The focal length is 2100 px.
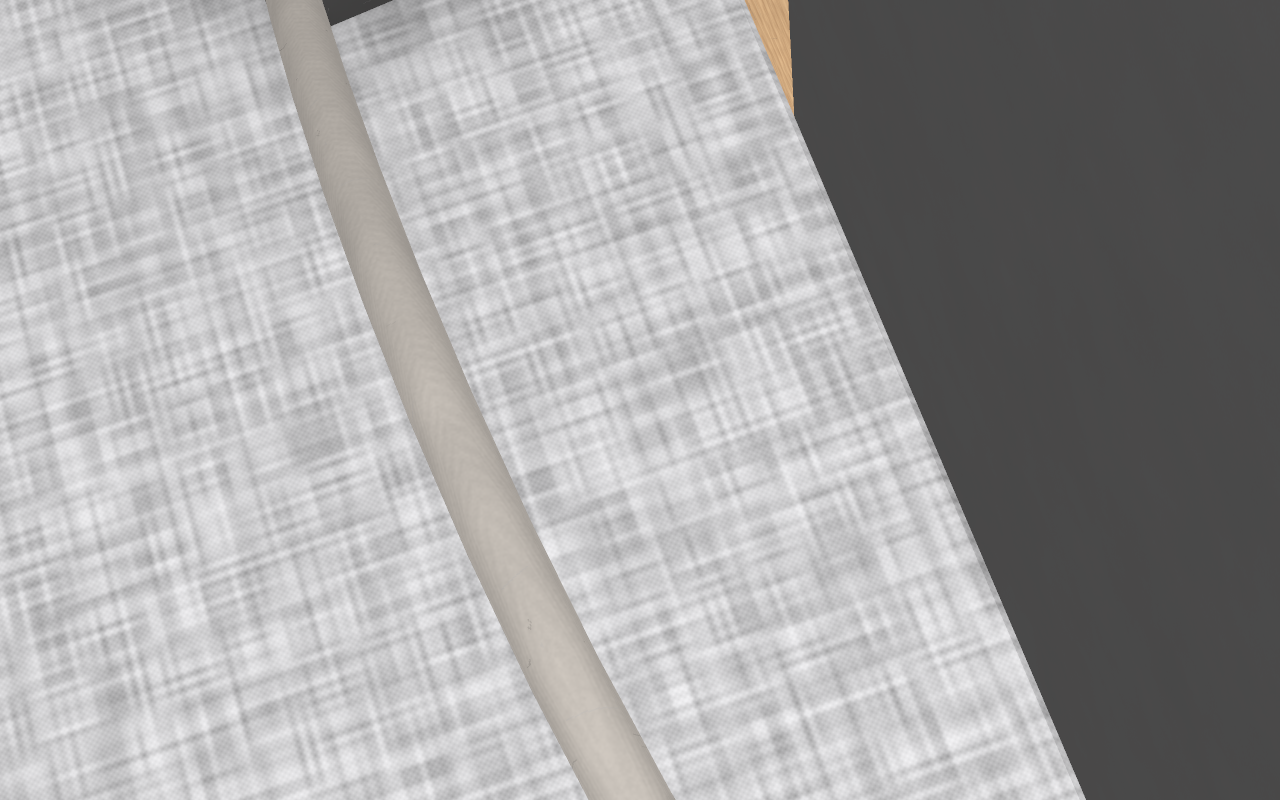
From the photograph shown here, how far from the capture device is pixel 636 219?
660mm

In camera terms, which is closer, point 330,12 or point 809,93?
point 330,12

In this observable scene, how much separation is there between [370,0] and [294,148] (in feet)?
0.19

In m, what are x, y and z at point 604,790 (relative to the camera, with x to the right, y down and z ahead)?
(-0.006, 0.062, 0.333)

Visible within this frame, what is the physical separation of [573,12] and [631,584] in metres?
0.20

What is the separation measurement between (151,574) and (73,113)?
0.17 meters

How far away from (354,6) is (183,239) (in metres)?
0.10

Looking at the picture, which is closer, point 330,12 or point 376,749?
point 376,749

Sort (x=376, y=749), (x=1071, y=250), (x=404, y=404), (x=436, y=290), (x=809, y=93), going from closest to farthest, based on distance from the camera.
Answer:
1. (x=404, y=404)
2. (x=376, y=749)
3. (x=436, y=290)
4. (x=1071, y=250)
5. (x=809, y=93)

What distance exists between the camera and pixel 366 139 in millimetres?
419

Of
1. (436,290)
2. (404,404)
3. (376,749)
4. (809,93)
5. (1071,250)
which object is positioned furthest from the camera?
(809,93)

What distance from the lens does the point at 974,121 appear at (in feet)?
2.58

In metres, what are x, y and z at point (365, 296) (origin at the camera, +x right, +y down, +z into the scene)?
(-0.051, -0.019, 0.389)

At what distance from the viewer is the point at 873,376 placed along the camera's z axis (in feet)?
2.07

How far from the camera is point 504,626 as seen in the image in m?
0.35

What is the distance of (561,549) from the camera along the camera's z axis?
2.030 feet

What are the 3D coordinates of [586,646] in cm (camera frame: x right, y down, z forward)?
(-0.9, 4.0, 34.3)

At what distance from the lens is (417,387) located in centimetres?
37.1

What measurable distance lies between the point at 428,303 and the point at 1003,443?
1.912 ft

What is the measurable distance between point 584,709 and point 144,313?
14.42 inches

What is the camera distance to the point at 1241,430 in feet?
1.98

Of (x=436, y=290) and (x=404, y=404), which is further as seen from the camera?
(x=436, y=290)

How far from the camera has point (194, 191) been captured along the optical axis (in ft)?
2.23
